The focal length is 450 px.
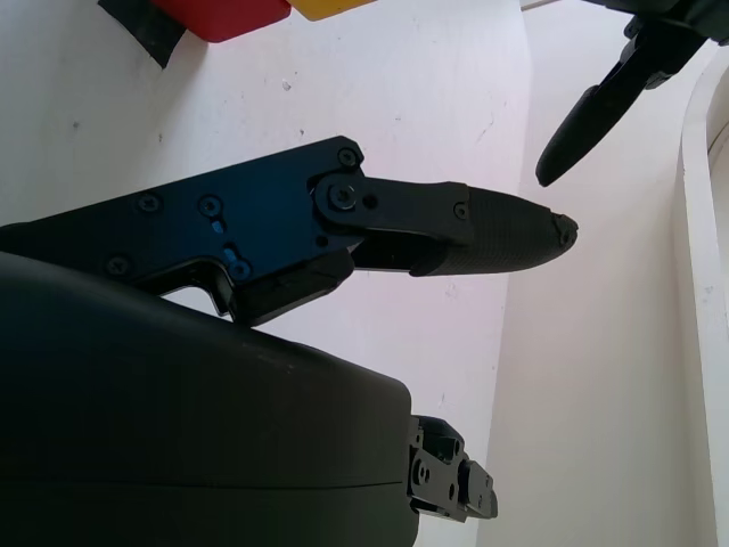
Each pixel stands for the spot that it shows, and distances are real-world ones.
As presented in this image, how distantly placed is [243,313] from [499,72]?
61.7 cm

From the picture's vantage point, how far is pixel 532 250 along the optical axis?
10.1 centimetres

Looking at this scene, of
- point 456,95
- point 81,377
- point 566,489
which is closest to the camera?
point 81,377

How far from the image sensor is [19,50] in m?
0.14

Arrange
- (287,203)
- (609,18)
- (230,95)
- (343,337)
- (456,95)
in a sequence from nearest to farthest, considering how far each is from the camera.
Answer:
(287,203) → (230,95) → (343,337) → (456,95) → (609,18)

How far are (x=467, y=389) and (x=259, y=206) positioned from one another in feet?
1.48

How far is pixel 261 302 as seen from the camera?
80mm

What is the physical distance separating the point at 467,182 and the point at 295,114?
0.28 meters

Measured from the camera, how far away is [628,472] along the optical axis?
673mm

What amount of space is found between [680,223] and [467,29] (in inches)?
18.48

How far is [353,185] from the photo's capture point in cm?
8.5

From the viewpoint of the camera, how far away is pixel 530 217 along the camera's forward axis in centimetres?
10.1

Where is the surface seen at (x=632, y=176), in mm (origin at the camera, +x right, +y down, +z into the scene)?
(508, -194, 872)

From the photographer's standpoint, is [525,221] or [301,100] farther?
[301,100]

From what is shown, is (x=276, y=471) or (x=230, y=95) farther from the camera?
(x=230, y=95)

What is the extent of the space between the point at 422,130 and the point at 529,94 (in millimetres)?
464

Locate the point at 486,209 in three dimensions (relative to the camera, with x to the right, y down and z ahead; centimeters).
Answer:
(2.4, -1.4, 9.6)

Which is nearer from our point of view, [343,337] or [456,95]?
[343,337]

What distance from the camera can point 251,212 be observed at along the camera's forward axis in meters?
0.08

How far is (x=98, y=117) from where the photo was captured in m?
0.15

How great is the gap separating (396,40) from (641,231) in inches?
26.56

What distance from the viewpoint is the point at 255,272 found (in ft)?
0.25

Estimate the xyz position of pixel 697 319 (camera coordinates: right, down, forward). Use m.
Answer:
(0.415, 0.058, 0.568)
